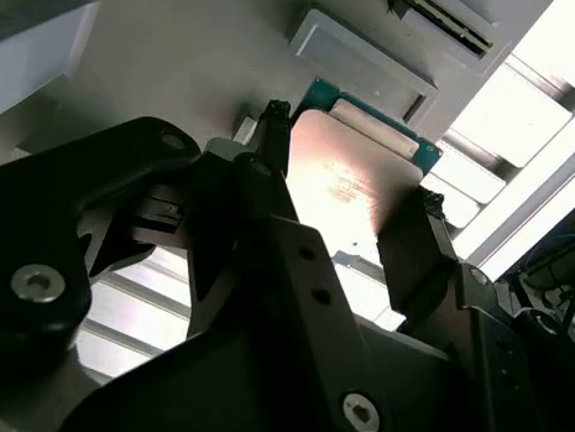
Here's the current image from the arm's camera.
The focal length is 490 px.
So how far away from us is the cpu at pixel (340, 180) in this picture? Round it.
It's roughly 15cm from the lens.
how far apart the cpu at pixel (340, 180) and the spot at pixel (335, 285)
Round it.
Close to 7cm.
the depth at the spot at pixel (111, 204)? Round it.
Depth: 9cm.
Could you estimate how far the spot at pixel (92, 258) is from the camera? Round it.
9cm.
Pick the farther one: the spot at pixel (335, 285) or the spot at pixel (503, 51).
The spot at pixel (503, 51) lies farther out.
In this image, which is closer: the spot at pixel (221, 390) or the spot at pixel (113, 193)?
Going with the spot at pixel (221, 390).
Estimate the distance between the camera and the spot at pixel (218, 293). Round it.
It's about 9cm away.
